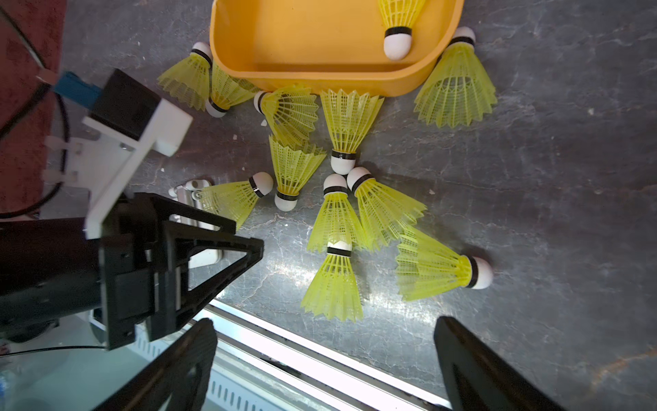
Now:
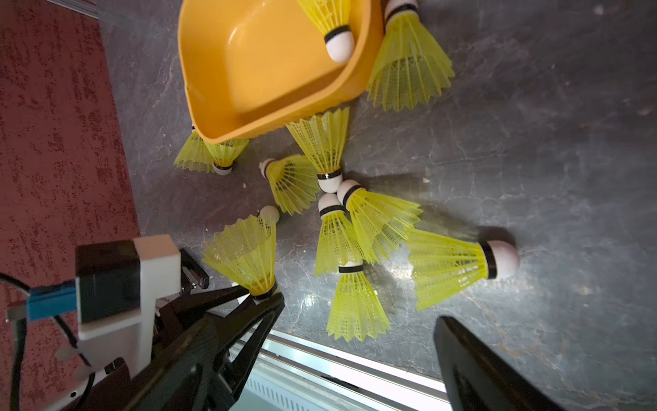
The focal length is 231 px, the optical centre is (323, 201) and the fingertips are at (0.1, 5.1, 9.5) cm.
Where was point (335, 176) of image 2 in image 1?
[349, 159]
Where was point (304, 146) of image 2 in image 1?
[331, 118]
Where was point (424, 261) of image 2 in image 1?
[413, 261]
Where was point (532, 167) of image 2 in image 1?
[517, 208]
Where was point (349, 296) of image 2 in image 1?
[333, 277]
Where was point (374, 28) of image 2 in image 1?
[447, 43]
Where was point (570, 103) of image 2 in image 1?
[556, 169]
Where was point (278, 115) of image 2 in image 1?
[317, 77]
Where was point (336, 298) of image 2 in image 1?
[319, 276]
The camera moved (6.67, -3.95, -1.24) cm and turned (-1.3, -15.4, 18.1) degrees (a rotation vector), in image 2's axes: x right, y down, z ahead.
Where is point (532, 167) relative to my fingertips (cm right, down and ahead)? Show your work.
Same point in image 1: (517, 208)
Lens distortion: small
Corrected for the turn = (517, 208) rotated by (1.3, 15.4, -18.1) degrees = (646, 111)
Disparity in x = 646 − 532 = 114 px
Pixels from centre = 646 − 323 = 323 px
Depth = (focal length × move right − pixels from centre × move ahead) ÷ disparity = (231 × 6.67 − 323 × (-1.24)) ÷ 114 = (1540.77 − (-400.52)) ÷ 114 = 1941.29 ÷ 114 = 17.0 cm
Right of the camera ≈ 15.4 cm
Down from the camera ≈ -2.3 cm
Offset = (right, down, depth) − fingertips = (15.4, -2.3, 17.0) − (0.1, 5.1, 9.5) = (15.3, -7.4, 7.5) cm
Is that point where the fingertips would close? no
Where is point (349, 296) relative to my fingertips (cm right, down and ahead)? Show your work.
Same point in image 1: (333, 277)
Lens distortion: small
Corrected for the turn = (333, 277) rotated by (1.3, 15.4, -18.1) degrees = (420, 259)
Disparity in x = 420 − 349 = 71 px
Pixels from centre = 420 − 323 = 97 px
Depth = (focal length × move right − pixels from centre × move ahead) ÷ disparity = (231 × 6.67 − 97 × (-1.24)) ÷ 71 = (1540.77 − (-120.28)) ÷ 71 = 1661.05 ÷ 71 = 23.4 cm
Right of the camera ≈ 2.6 cm
Down from the camera ≈ 9.0 cm
Offset = (right, down, depth) − fingertips = (2.6, 9.0, 23.4) − (0.1, 5.1, 9.5) = (2.5, 3.9, 13.9) cm
Is that point where the fingertips would close? no
